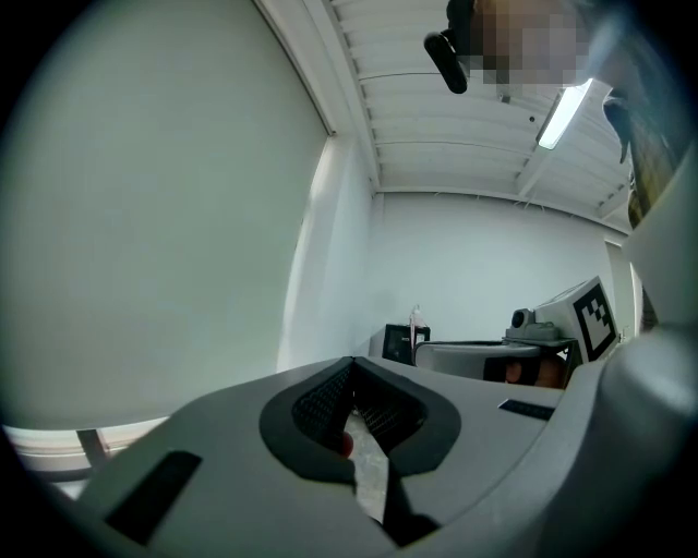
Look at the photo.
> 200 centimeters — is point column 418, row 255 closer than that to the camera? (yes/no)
Yes.
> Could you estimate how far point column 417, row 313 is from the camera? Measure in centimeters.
133.3 centimeters or so.
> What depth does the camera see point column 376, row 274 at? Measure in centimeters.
It's about 174.3 centimeters away.
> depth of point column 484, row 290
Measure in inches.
Depth: 56.1 inches.
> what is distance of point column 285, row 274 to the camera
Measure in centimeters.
Estimated at 85.4 centimeters.
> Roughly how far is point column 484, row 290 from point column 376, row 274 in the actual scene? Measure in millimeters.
Estimated: 1168 millimeters.
